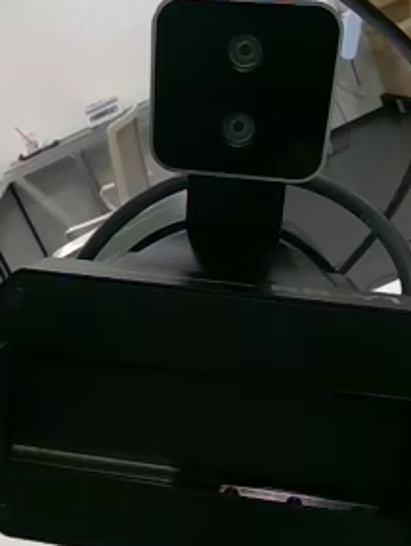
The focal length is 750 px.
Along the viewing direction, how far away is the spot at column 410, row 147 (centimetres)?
421.2 cm

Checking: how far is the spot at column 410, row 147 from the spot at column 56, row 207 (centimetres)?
216.2 cm

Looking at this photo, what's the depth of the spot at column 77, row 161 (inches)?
186.0 in

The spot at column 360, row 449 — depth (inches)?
6.6 in

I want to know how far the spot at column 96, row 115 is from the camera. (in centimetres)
466.2 cm

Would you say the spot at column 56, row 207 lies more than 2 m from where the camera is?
yes

